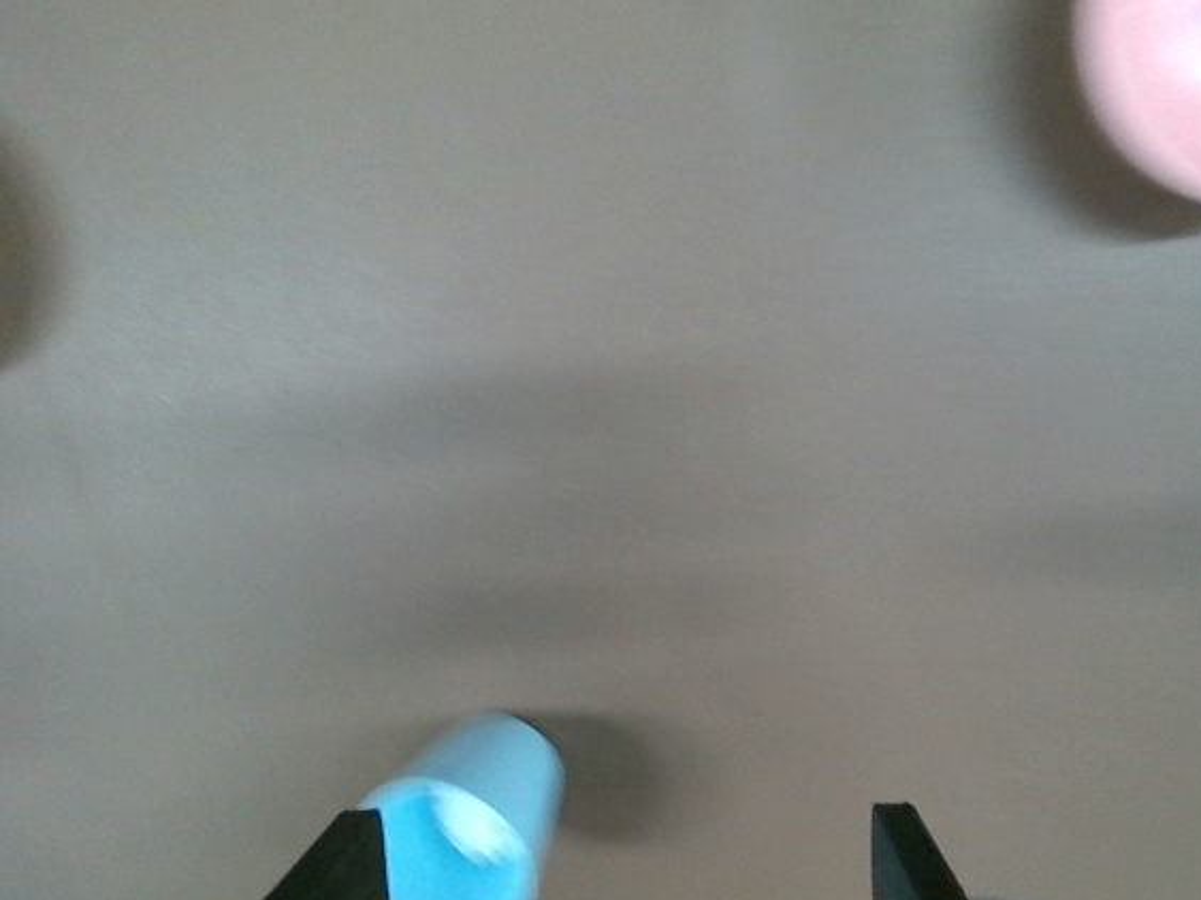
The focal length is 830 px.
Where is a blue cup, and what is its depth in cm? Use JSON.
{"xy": [485, 809], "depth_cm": 34.2}
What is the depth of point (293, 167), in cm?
36.6
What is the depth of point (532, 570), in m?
0.405
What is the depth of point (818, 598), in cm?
39.1
